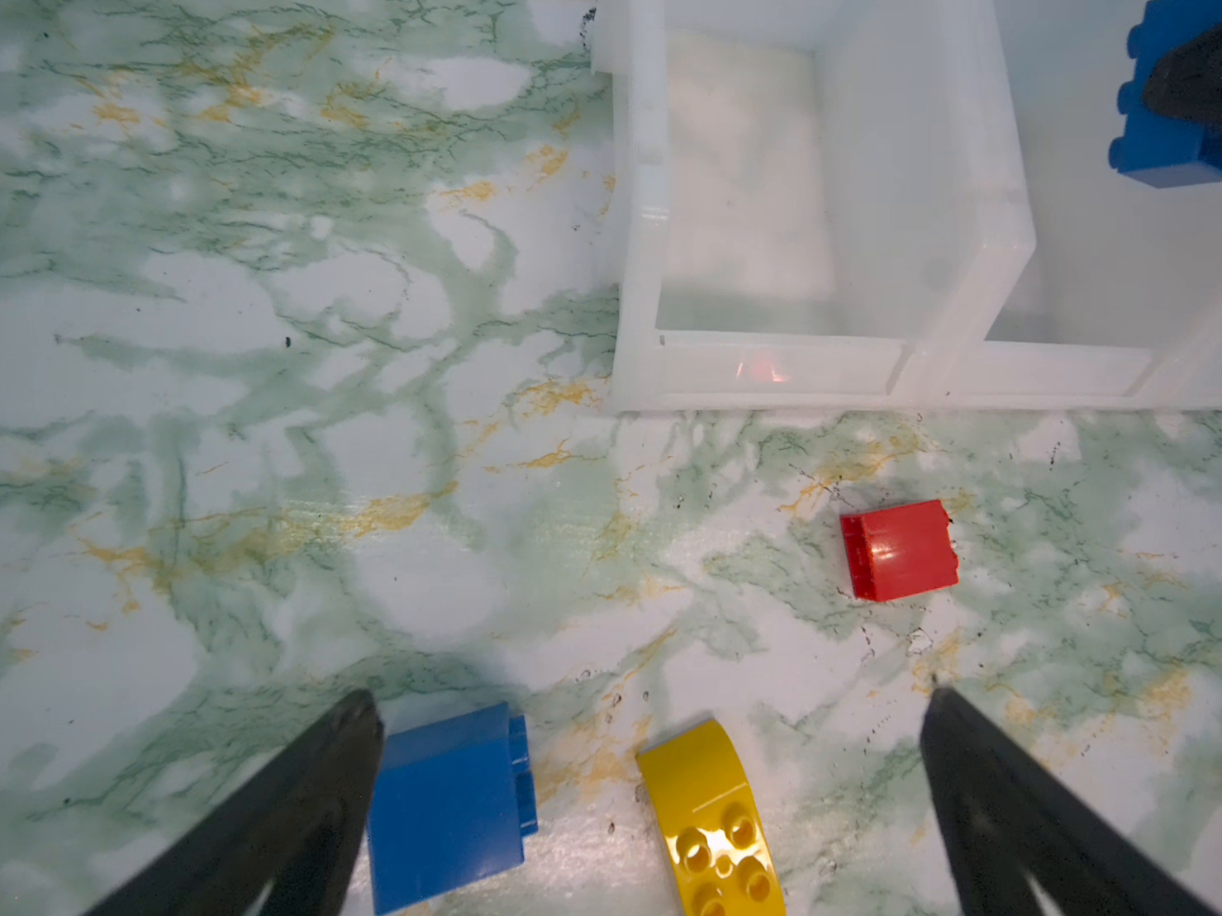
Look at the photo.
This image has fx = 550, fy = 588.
Which has the larger depth value, the blue lego at (451, 818) or the yellow lego at (693, 774)?
The yellow lego
From this photo, how wide is the red lego at (897, 543)? Answer in cm. Round it. Say it as you would aloud.
Four centimetres
If I'm looking through this camera, how far away is the red lego at (897, 543)? Answer in cm. Round it. Say it as you would aloud.
Twenty-two centimetres
